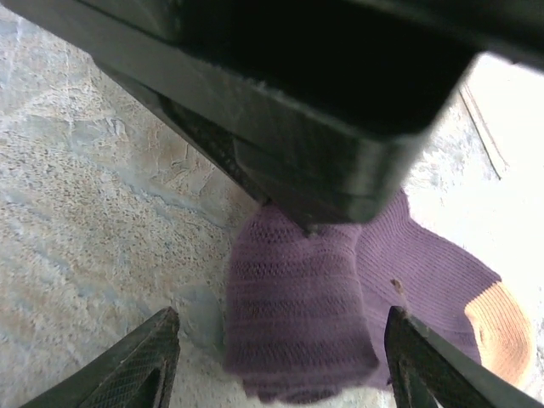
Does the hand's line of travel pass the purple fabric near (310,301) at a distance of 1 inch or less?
yes
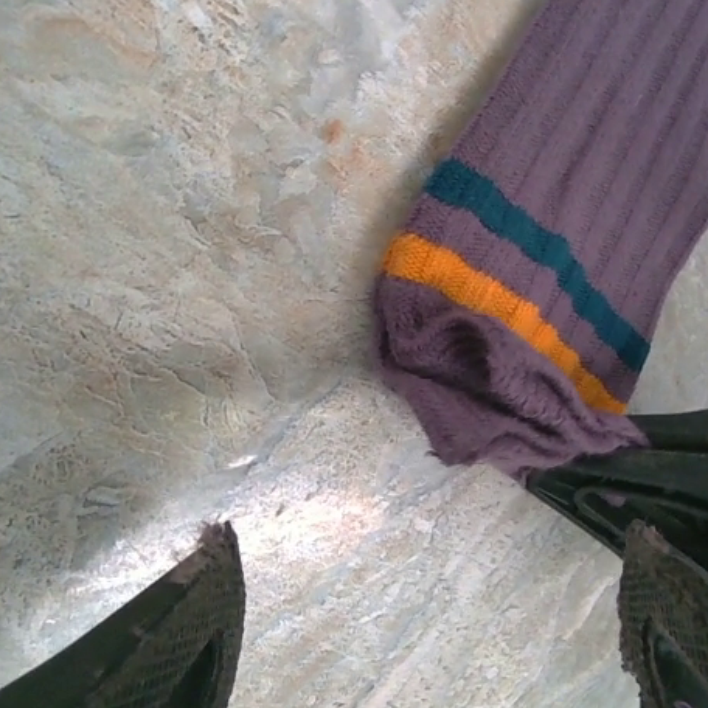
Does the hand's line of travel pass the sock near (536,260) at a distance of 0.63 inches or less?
no
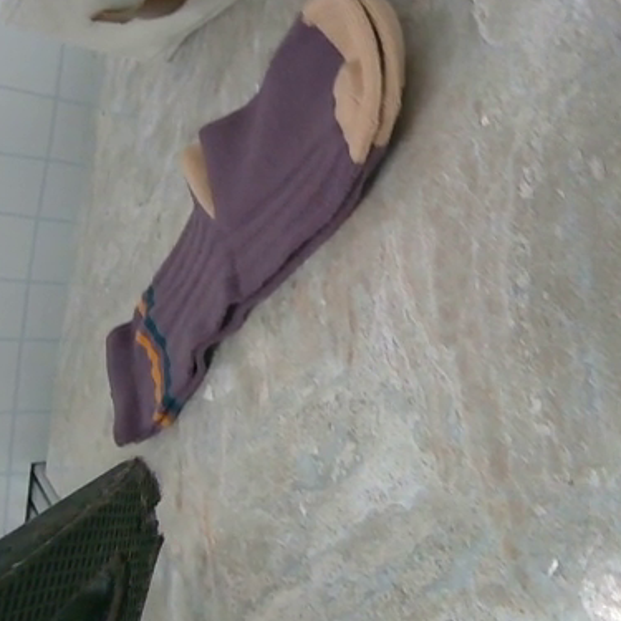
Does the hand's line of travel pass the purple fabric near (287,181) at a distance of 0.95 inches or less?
no
